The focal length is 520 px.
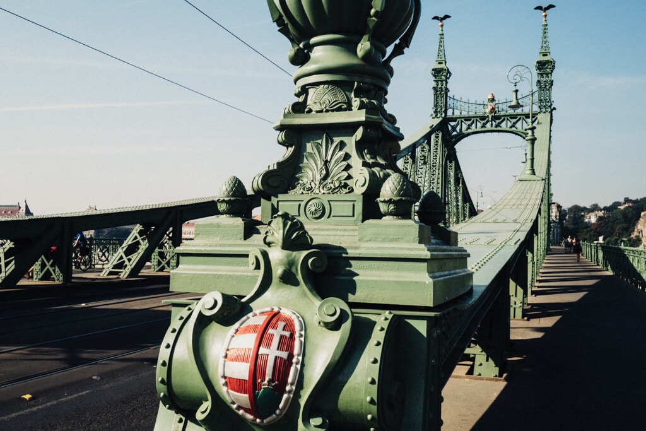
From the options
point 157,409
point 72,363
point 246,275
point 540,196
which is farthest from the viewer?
point 540,196

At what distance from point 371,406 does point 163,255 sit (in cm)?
1975

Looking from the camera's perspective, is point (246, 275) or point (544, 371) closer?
point (246, 275)

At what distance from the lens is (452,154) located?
26.6 metres

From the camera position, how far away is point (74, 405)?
16.9 feet

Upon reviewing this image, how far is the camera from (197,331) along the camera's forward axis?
2252mm

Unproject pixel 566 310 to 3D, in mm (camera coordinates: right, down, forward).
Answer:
(6268, 2449, 13445)

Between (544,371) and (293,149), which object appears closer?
(293,149)

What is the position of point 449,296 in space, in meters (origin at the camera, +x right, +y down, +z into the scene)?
(0.61, 0.39, 2.50)

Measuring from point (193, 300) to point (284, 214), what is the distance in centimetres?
72

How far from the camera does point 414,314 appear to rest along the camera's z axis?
2.21 metres

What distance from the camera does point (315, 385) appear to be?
203cm

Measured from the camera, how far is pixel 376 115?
2.86m

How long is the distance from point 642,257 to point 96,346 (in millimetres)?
17188

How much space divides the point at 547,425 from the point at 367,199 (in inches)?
144

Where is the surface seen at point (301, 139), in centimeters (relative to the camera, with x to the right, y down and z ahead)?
(-12, -44, 298)

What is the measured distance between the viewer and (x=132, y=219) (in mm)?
16422

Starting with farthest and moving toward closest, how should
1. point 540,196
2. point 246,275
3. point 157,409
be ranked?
point 540,196 > point 157,409 > point 246,275

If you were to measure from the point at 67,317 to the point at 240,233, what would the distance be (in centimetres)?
862

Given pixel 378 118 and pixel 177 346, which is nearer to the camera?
pixel 177 346

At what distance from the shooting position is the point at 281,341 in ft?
6.86

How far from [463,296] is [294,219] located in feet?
4.20

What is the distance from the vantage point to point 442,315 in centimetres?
244
